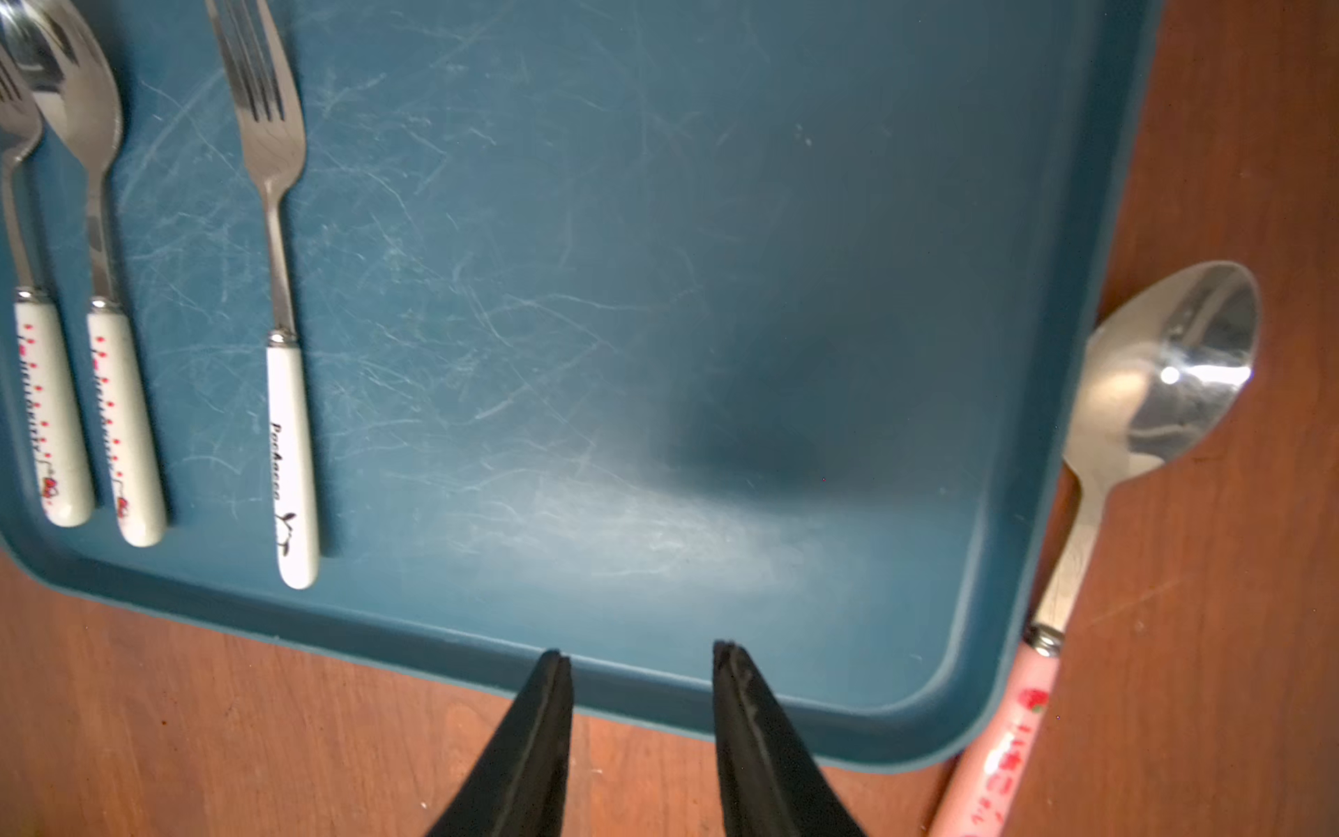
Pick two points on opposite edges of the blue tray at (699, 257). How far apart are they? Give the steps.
True span ≈ 30.1 cm
Edge pixels: (114, 197), (1067, 397)
Apparent span = √((1067 − 114)² + (397 − 197)²) = 974 px
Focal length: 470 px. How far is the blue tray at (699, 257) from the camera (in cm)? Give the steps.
Distance from the camera = focal length × true span / apparent span = 470 × 30.1 / 974 = 14.5 cm
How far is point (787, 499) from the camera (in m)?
0.141
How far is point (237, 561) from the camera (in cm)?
17.9
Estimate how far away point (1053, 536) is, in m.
0.131
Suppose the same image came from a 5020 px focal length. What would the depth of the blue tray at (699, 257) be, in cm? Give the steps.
Distance from the camera = focal length × true span / apparent span = 5020 × 30.1 / 974 = 155.1 cm
